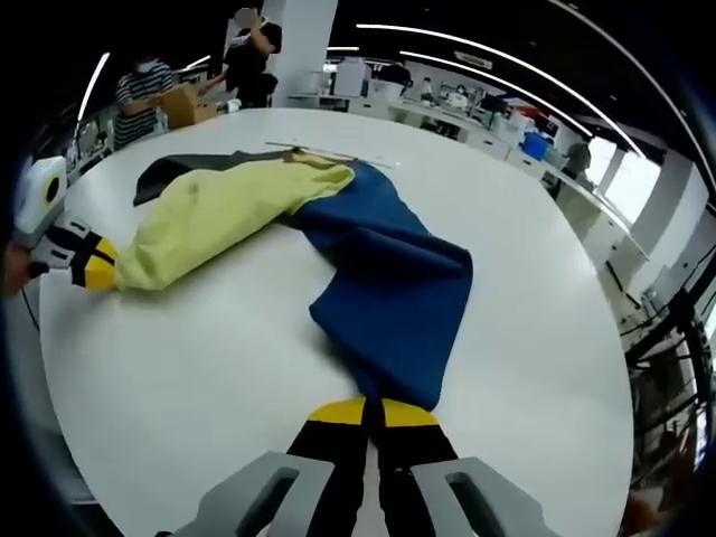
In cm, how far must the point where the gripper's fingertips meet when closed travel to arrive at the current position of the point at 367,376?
1.4

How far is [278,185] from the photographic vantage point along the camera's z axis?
23.0 centimetres

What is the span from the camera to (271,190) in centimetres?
20.9

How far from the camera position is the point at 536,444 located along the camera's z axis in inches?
4.50

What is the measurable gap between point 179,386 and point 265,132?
2.050ft

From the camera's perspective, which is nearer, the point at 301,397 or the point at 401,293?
the point at 301,397

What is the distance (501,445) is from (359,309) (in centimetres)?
14.0

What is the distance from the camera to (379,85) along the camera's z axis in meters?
1.636

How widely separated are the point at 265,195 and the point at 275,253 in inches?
2.49

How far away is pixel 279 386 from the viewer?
0.126 meters

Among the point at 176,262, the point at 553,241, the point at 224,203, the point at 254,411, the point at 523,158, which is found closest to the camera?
the point at 254,411

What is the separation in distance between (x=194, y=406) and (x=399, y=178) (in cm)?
38.5

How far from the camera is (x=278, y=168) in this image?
297 mm

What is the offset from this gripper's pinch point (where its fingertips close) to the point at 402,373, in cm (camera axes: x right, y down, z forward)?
(0.7, -0.7, 0.0)

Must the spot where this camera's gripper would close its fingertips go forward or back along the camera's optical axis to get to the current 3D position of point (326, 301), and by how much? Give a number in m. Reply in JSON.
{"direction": "forward", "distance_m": 0.037}

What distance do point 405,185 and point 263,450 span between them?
360mm

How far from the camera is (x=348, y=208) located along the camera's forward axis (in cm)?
23.1

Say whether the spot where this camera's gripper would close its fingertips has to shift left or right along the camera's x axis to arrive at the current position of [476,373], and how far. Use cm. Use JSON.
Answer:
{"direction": "right", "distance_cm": 6.6}

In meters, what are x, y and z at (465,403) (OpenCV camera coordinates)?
(0.064, 0.077, 0.136)

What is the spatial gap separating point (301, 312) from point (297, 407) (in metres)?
0.067

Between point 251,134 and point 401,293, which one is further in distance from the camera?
point 251,134

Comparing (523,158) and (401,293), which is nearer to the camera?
(401,293)

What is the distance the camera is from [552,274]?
25.9cm

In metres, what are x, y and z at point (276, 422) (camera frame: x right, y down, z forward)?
(-0.052, 0.076, 0.111)

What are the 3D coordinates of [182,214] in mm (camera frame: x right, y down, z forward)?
(-167, -66, 156)

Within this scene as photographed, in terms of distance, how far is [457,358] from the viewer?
0.157 m

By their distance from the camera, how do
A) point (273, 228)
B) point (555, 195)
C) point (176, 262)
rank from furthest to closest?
point (555, 195) → point (273, 228) → point (176, 262)
